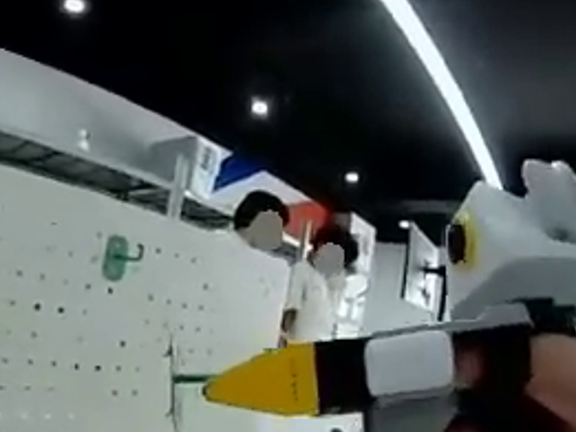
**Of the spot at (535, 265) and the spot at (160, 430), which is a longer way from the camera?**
the spot at (160, 430)

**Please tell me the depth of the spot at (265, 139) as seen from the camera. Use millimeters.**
~4698 mm

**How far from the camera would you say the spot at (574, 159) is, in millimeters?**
~3835 mm

